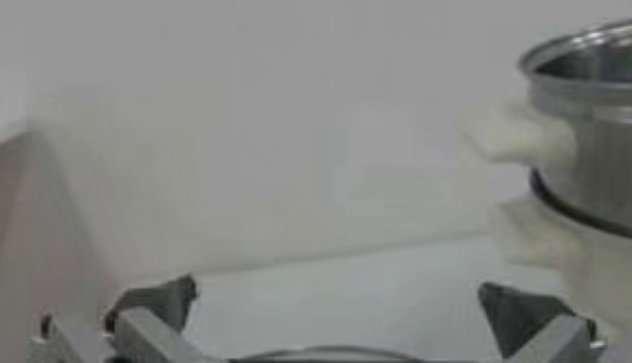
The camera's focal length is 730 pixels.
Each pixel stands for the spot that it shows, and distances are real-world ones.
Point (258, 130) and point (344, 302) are 19.6 cm apart.
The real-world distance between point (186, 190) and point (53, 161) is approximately 14.6 cm.
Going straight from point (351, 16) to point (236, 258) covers 28.3 cm.
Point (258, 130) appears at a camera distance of 74.3 cm.
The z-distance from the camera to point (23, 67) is 74.3 cm.
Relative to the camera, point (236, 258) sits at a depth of 78.4 cm.
